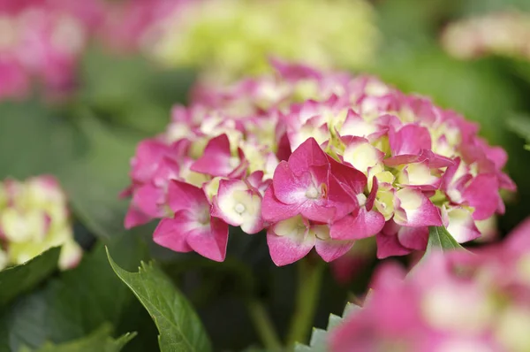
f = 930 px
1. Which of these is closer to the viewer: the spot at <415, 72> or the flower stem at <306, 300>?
Measured from the camera, the closer of the spot at <415, 72> and the flower stem at <306, 300> is the flower stem at <306, 300>.
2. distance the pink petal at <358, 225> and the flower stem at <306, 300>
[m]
The vector from the pink petal at <358, 225> to the flower stem at <306, 300> has a length of 0.090 metres.
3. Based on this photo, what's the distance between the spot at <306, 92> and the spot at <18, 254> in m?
A string stretched from the spot at <306, 92> to the spot at <18, 254> would measure 0.137 metres.
